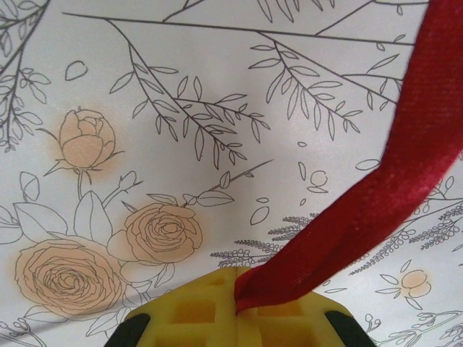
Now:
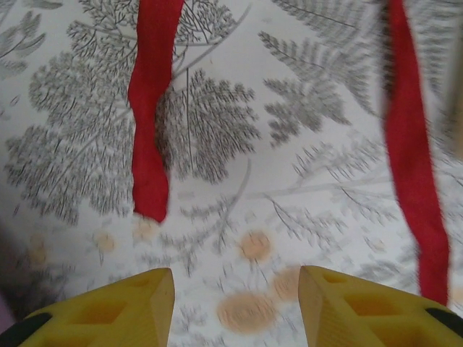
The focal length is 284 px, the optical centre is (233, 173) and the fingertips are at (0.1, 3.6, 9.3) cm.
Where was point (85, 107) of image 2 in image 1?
out of view
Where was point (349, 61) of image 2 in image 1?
out of view
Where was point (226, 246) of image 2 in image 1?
[24, 130]
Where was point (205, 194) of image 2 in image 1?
out of view
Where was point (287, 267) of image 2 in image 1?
[151, 198]
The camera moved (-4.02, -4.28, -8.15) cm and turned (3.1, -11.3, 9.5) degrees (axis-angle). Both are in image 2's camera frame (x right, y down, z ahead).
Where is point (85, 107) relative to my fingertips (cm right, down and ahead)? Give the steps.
Same point in image 1: out of view, so can't triangulate
Depth ~ 14.3 cm
Right of the camera ~ -7.6 cm
Down from the camera ~ -3.4 cm
From the fingertips = (right, down, depth) - fingertips = (-7.6, -3.4, 14.3) - (0.1, 3.6, 9.3) = (-7.7, -7.0, 5.0) cm
Between the fingers? no
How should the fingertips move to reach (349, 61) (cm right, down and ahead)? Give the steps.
Same point in image 1: out of view, so can't triangulate
Depth ~ 13.1 cm
Right of the camera = (x - centre x) * depth / focal length = (349 - 233) * 13.1 / 284 = 5.4 cm
Down from the camera = (y - centre y) * depth / focal length = (61 - 173) * 13.1 / 284 = -5.2 cm
From the fingertips = (right, down, depth) - fingertips = (5.4, -5.2, 13.1) - (0.1, 3.6, 9.3) = (5.3, -8.8, 3.8) cm
Between the fingers? no
